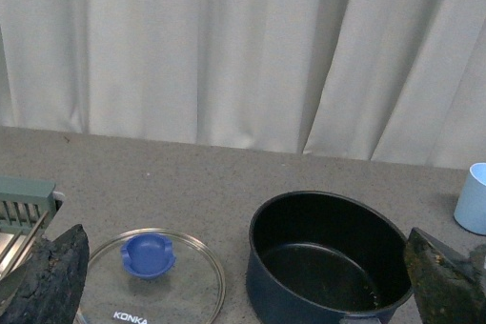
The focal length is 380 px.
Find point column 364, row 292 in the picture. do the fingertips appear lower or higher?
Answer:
The fingertips are higher in the picture.
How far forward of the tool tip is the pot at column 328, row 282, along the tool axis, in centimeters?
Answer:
24.1 centimeters or so.
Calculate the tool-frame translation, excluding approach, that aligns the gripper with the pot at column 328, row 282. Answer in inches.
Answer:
It's 5.2 inches to the right and 10.6 inches down.
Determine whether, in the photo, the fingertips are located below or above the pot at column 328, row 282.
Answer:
The fingertips appear above the pot at column 328, row 282 in the photo.
